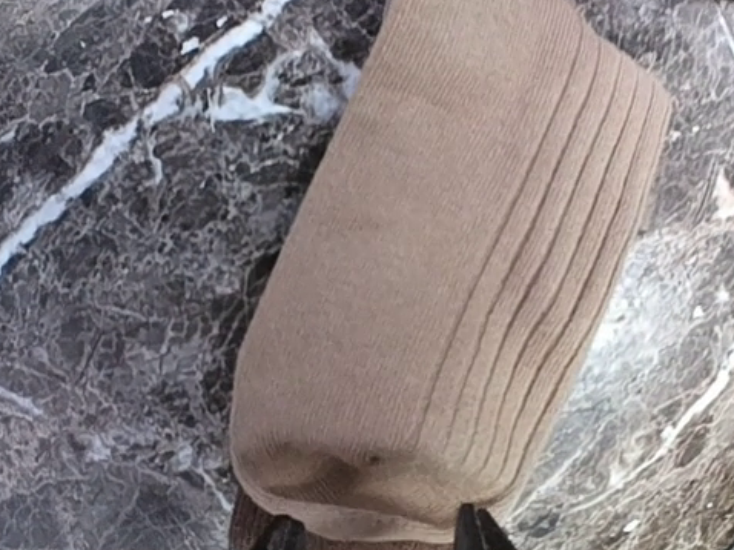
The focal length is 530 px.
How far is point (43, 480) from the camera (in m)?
0.124
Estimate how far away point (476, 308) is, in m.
0.118
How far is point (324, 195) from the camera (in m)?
0.120
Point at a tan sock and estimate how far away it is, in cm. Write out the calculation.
Pixel: (435, 298)
Opposite edges: (313, 183), (612, 286)
Size in the image = √((612 − 313)² + (286 − 183)²) = 316 px
Real size ≈ 7.6 cm
Depth = focal length × real size ÷ size in the image = 530 × 7.6 ÷ 316 = 12.7 cm
